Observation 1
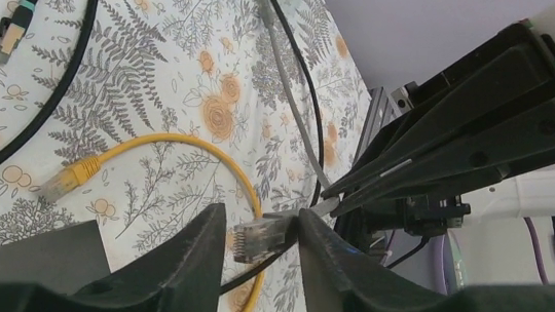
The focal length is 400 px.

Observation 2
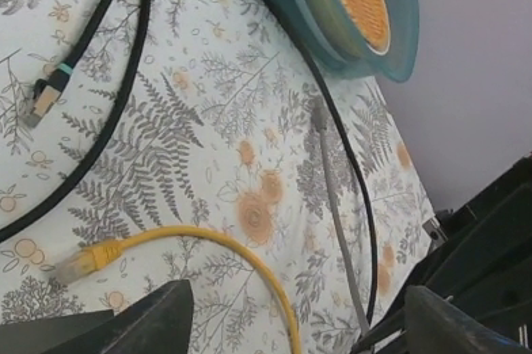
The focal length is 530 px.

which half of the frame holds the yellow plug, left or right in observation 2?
Left.

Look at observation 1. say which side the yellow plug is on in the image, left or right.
Left.

